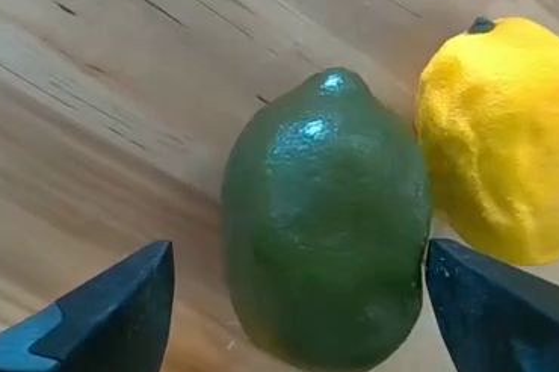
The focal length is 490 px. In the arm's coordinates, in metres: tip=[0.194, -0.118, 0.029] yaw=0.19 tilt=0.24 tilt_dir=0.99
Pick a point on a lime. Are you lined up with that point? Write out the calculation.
Lime: at (328, 224)
Where the gripper would land: (311, 260)
Offset right in the image ~ 0.002 m
Offset up in the image ~ 0.009 m
Image right, in the arm's axes = (cos(yaw), sin(yaw)) = (cos(0.19), sin(0.19)) = (0.982, 0.189)
Image up, in the arm's axes = (-sin(yaw), cos(yaw)) = (-0.189, 0.982)
Move = offset right * image right + offset up * image up = 0.002 * (0.982, 0.189) + 0.009 * (-0.189, 0.982) = (0.000, 0.009) m
Goal = tip + move = (0.194, -0.118) + (0.000, 0.009) = (0.194, -0.109) m
Length of the move = sqrt(0.000**2 + 0.009**2) = 0.009 m
Lined up (within 0.02 m)? 0.009 < 0.02, so yes
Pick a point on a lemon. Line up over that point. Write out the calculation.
Lemon: at (518, 141)
Where the gripper would land: (311, 260)
Offset right in the image ~ 0.049 m
Offset up in the image ~ 0.025 m
Image right, in the arm's axes = (cos(yaw), sin(yaw)) = (cos(0.19), sin(0.19)) = (0.982, 0.189)
Image up, in the arm's axes = (-sin(yaw), cos(yaw)) = (-0.189, 0.982)
Move = offset right * image right + offset up * image up = 0.049 * (0.982, 0.189) + 0.025 * (-0.189, 0.982) = (0.043, 0.034) m
Goal = tip + move = (0.194, -0.118) + (0.043, 0.034) = (0.237, -0.084) m
Length of the move = sqrt(0.043**2 + 0.034**2) = 0.055 m
Already lined up (within 0.02 m)? 0.055 >= 0.02, so no
